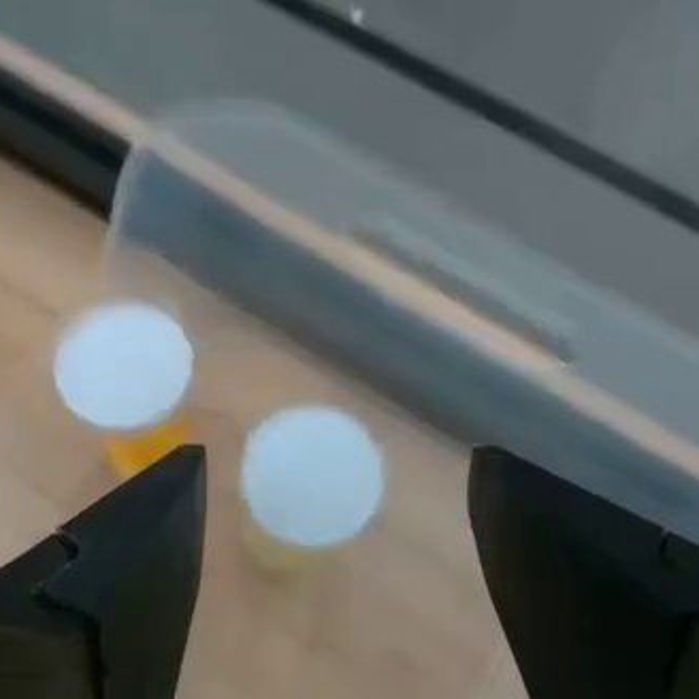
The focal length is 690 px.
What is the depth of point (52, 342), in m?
0.202
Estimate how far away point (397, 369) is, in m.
0.193
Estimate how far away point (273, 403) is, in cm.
20.0
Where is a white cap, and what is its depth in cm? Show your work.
Location: (122, 359)
Edges: (54, 366), (192, 366)
Apparent span = 192 − 54 = 138 px
Physical span ≈ 2.5 cm
Distance from the camera = focal length × physical span ÷ apparent span = 690 × 2.5 ÷ 138 = 12.5 cm
